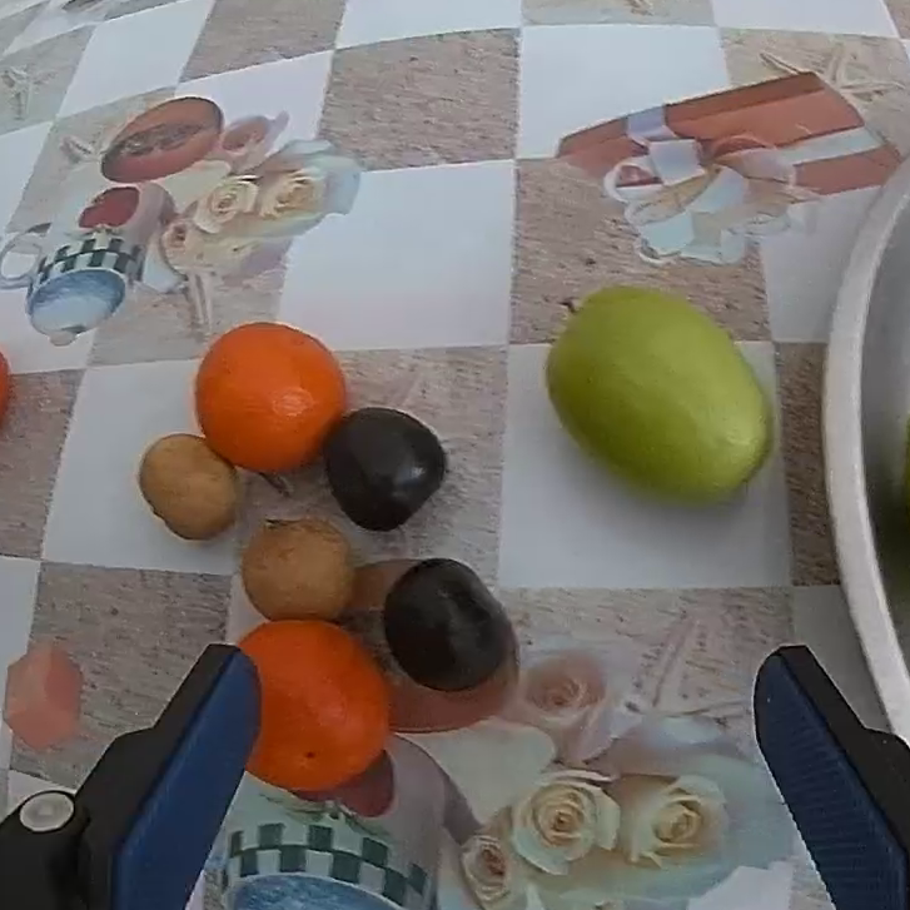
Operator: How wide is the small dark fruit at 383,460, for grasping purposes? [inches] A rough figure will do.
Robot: 1 in.
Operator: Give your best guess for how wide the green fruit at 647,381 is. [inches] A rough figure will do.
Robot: 2 in.
